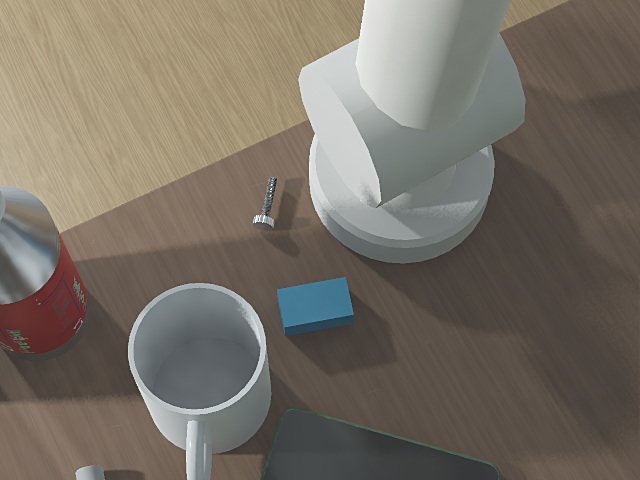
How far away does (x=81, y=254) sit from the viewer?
33.49 inches

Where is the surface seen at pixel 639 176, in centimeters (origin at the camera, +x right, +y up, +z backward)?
(22.2, 4.4, -87.5)

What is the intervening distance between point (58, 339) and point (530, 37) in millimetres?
400

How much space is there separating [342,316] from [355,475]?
0.335 feet

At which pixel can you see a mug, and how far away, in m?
[201,370], 0.815 m

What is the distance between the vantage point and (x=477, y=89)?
710 mm

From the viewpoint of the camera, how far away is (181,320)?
2.566 ft

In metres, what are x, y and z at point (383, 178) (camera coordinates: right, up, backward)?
(0.036, 0.035, -0.724)

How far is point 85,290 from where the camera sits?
2.693 feet

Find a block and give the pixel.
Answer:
[315,306]

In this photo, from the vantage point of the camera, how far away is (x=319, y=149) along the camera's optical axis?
843mm

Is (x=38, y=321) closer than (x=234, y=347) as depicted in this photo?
Yes

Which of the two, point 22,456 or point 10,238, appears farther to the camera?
point 22,456

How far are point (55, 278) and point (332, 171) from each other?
0.203 meters

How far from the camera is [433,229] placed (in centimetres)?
82.1

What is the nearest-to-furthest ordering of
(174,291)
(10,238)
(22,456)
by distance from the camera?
(10,238) < (174,291) < (22,456)

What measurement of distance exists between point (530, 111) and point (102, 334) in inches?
13.25

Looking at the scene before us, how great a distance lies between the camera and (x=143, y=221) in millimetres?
860

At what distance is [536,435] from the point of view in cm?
80.3
